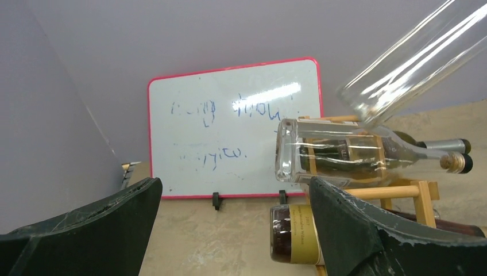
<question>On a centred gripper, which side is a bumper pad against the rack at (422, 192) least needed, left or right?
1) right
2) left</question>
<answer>2) left</answer>
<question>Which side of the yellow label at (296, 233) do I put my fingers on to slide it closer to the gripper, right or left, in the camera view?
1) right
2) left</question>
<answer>1) right</answer>
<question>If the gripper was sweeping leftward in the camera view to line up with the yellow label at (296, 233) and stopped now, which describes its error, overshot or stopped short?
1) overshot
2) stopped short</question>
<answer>1) overshot</answer>
